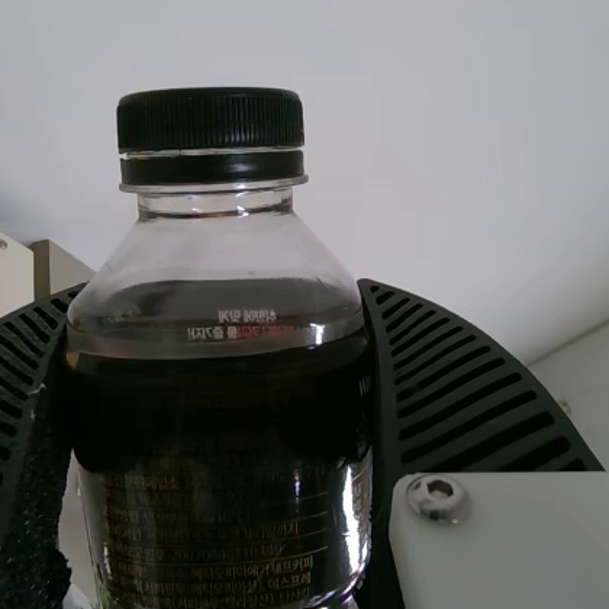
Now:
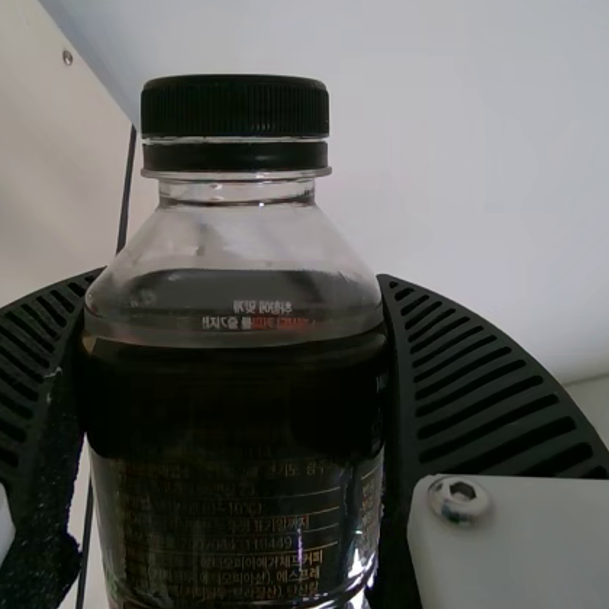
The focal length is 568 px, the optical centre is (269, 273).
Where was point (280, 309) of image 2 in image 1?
moved
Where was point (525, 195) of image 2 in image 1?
[358, 148]
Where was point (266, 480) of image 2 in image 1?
moved
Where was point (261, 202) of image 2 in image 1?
moved
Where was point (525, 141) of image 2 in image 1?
[326, 84]
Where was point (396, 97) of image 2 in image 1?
[156, 57]
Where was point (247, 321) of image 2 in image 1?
moved
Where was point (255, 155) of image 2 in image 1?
moved
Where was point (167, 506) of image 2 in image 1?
on the gripper
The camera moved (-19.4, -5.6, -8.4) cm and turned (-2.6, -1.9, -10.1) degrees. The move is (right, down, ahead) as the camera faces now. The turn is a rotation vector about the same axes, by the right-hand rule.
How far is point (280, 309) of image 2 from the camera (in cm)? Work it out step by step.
Match in image 1: it moved, so can't triangulate
Depth by eye: about 9.6 cm
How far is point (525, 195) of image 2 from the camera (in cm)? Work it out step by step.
Match in image 1: (358, 148)
Lens distortion: small
Without the rotation = (358, 148) rotated by (2.6, 1.9, 10.1) degrees = (402, 140)
Disparity in x = 402 - 525 = -123 px
Pixels from centre = 402 - 269 = 133 px
Depth = (focal length * move right - pixels from centre * move ahead) / disparity = (568 * (-19.4) - 133 * (-8.4)) / (-123) = (-11019.2 - (-1117.2)) / (-123) = -9902 / (-123) = 80.5 cm
